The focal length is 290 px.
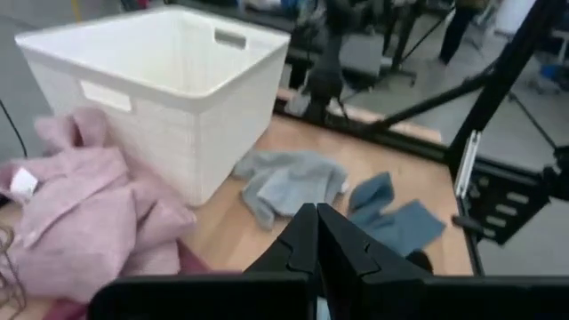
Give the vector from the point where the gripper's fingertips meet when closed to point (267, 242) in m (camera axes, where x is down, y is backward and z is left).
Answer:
(0.106, -0.346, 0.041)

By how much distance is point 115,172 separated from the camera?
14.61 inches

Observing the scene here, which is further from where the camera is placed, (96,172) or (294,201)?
(294,201)

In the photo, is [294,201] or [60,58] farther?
[294,201]

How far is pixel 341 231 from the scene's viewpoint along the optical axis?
0.080m

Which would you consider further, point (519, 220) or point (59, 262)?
point (519, 220)

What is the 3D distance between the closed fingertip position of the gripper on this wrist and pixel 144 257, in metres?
0.312

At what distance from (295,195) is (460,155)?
445 millimetres

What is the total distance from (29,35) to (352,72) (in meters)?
0.865

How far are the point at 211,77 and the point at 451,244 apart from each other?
25.22 inches

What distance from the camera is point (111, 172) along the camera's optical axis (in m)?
0.368

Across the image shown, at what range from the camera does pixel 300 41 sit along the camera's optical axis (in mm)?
1041

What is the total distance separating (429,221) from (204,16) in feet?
2.111

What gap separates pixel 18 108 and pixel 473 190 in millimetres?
2761

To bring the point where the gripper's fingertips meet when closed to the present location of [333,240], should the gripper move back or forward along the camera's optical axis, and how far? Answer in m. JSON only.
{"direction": "back", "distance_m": 0.033}

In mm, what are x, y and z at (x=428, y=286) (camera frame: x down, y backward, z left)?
(15, -35, -17)

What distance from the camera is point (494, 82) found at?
59.1 centimetres

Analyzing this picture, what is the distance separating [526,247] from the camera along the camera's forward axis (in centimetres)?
183.4

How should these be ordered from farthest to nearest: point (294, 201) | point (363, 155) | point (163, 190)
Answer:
point (363, 155) > point (294, 201) > point (163, 190)

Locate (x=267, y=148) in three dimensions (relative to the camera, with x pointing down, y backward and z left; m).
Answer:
(-0.032, -0.652, 0.045)

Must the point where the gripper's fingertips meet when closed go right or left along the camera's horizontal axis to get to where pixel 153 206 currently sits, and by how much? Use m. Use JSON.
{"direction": "left", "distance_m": 0.177}

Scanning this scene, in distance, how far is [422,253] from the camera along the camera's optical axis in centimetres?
46.5

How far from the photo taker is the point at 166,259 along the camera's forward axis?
356 millimetres

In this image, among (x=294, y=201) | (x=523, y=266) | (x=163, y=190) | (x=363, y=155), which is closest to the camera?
(x=163, y=190)

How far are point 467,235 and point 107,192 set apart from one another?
60.1 cm

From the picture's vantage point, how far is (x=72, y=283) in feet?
1.018

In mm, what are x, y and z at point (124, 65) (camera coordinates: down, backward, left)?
(-195, -569, 325)
